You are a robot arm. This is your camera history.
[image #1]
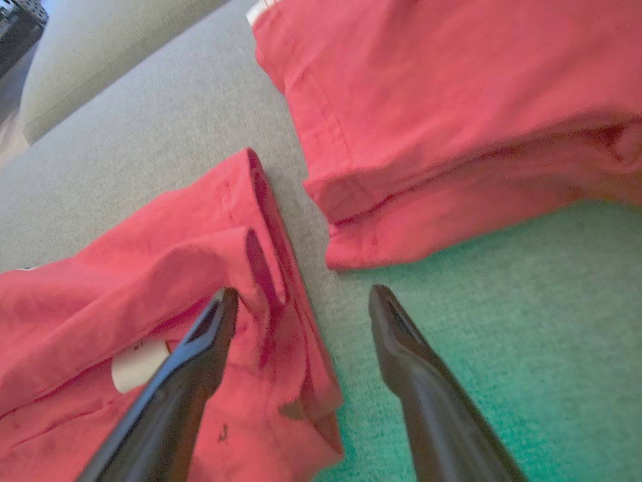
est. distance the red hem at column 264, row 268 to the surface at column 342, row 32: 9 cm.
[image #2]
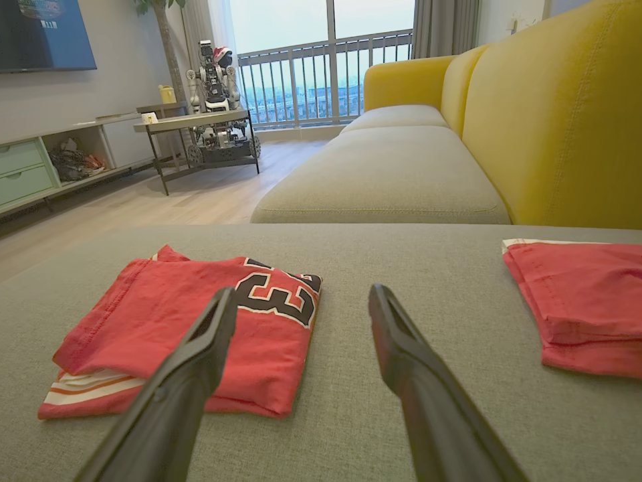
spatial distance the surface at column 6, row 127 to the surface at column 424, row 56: 347 cm.
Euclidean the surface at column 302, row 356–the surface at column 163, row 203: 208 cm.
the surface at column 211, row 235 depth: 52 cm.
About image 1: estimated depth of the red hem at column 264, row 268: 12 cm.
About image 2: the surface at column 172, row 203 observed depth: 203 cm.
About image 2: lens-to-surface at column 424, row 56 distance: 338 cm.
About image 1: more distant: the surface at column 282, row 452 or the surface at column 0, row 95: The surface at column 0, row 95.
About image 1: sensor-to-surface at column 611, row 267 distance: 10 cm.
